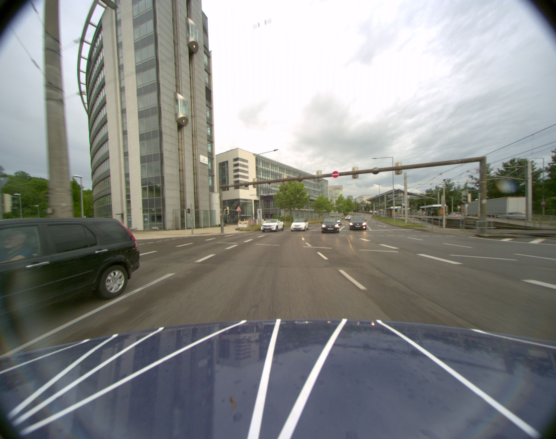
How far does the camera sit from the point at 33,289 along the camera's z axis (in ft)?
8.90

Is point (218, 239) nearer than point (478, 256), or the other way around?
point (478, 256)

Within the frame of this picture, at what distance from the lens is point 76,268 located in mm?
3261

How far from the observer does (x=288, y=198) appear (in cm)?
3782

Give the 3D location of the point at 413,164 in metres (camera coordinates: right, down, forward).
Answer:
(10.12, -4.29, 14.74)

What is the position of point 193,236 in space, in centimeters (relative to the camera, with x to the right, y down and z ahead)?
(-840, 145, 1913)

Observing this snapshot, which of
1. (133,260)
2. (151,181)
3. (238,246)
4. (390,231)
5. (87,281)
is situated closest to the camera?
(87,281)

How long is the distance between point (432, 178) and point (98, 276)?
33983 millimetres

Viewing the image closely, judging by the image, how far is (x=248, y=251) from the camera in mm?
10001

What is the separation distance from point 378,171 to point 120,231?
16.7 metres

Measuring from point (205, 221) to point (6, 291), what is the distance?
34.7m

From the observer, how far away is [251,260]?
25.7ft

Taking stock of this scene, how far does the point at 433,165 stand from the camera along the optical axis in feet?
46.8

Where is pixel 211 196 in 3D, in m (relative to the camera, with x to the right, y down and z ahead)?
(-13.47, -5.04, 38.97)

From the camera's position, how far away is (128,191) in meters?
32.6

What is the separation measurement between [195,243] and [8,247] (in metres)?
11.4

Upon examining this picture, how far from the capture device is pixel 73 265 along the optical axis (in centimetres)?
334

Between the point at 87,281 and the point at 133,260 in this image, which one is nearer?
the point at 87,281

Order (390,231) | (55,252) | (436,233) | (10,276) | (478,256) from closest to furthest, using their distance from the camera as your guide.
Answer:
(10,276), (55,252), (478,256), (436,233), (390,231)

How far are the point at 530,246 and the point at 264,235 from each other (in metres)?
16.4

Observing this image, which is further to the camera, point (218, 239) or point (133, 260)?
point (218, 239)

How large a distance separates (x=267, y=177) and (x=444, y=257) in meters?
66.7

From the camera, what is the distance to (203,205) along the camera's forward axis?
115 ft
